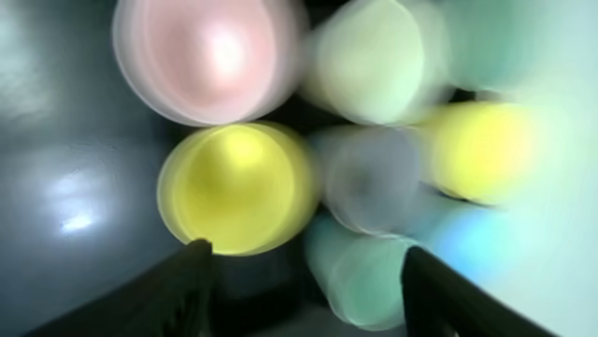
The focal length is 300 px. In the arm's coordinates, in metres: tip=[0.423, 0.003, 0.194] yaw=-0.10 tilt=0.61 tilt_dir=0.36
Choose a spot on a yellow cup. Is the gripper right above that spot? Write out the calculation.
Yellow cup: at (238, 188)
Spot straight below the gripper: (218, 202)
Error right in the image ≈ 0.011 m
Error up in the image ≈ 0.006 m
Image right, in the arm's axes = (cos(yaw), sin(yaw)) = (cos(-0.10), sin(-0.10)) = (0.995, -0.100)
Image up, in the arm's axes = (-sin(yaw), cos(yaw)) = (0.100, 0.995)
Move = error right × image right + error up × image up = 0.011 × (0.995, -0.100) + 0.006 × (0.100, 0.995) = (0.012, 0.005) m
Target = tip + move = (0.423, 0.003) + (0.012, 0.005) = (0.435, 0.008) m
Length of the move = √(0.012² + 0.005²) = 0.013 m
Lined up (within 0.02 m)? 0.013 < 0.02, so yes
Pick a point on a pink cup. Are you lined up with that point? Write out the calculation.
Pink cup: at (207, 58)
Spot straight below the gripper: (218, 202)
Error right in the image ≈ -0.003 m
Error up in the image ≈ 0.078 m
Image right, in the arm's axes = (cos(yaw), sin(yaw)) = (cos(-0.10), sin(-0.10)) = (0.995, -0.100)
Image up, in the arm's axes = (-sin(yaw), cos(yaw)) = (0.100, 0.995)
Move = error right × image right + error up × image up = -0.003 × (0.995, -0.100) + 0.078 × (0.100, 0.995) = (0.005, 0.078) m
Target = tip + move = (0.423, 0.003) + (0.005, 0.078) = (0.428, 0.081) m
Length of the move = √(0.005² + 0.078²) = 0.078 m
Lined up (within 0.02 m)? 0.078 ≥ 0.02, so no
